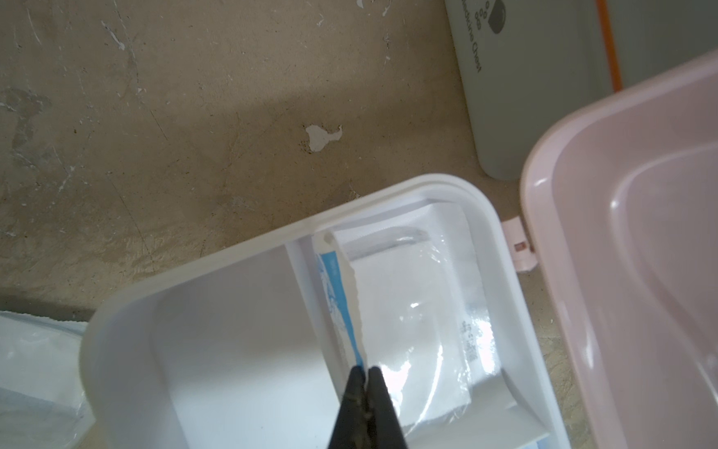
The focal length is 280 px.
Q: Given 0.4 meters, is the point at 39,51 nearer the camera than that?
A: yes
Q: Need depth of the point at 356,68 from the camera.
A: around 0.232 meters
Q: Judging from the image, how far is the point at 137,239 from the point at 146,243?
A: around 0.007 meters
Q: I want to know how far the point at 629,144 is from the camera.
A: around 0.086 meters
Q: Which is the far one, the point at 137,239 or the point at 409,397?
A: the point at 137,239
Q: For the log: distance between the point at 356,68 and the point at 132,172?
A: around 0.195 meters
Q: Work out how far the point at 132,172 is from the camera's viewpoint.
A: around 0.221 meters
